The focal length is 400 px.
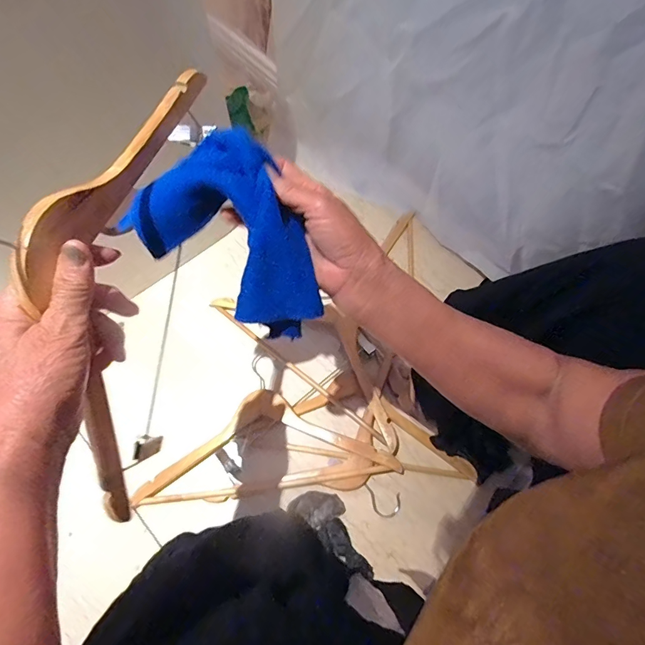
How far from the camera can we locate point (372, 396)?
26.06 inches

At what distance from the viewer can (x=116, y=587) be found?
56.2cm

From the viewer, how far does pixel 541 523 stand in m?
0.265

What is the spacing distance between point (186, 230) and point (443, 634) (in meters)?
0.328

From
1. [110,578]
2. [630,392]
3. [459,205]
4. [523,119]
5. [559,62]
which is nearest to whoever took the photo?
[630,392]

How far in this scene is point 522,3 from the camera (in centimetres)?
41.4

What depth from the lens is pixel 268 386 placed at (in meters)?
0.689

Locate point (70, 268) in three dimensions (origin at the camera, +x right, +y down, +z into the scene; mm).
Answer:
(-151, -32, 241)

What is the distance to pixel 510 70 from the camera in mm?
477

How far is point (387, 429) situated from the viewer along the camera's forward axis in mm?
641

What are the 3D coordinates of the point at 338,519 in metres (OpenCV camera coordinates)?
(0.024, 0.300, 0.615)

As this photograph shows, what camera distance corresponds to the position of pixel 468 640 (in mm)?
221

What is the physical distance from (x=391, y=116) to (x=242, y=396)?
531 millimetres

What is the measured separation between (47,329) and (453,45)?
0.551m

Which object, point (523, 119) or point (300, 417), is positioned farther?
point (300, 417)

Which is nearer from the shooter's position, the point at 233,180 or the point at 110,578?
the point at 233,180

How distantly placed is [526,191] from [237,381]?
1.778 ft

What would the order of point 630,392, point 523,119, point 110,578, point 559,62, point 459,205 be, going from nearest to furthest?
point 630,392
point 559,62
point 523,119
point 110,578
point 459,205

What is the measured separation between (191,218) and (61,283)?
0.385ft

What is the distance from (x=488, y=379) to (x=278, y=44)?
0.656m

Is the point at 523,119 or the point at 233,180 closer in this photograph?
the point at 233,180

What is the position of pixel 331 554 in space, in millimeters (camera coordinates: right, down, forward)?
(13, 340, 591)

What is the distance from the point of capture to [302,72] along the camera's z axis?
696 mm
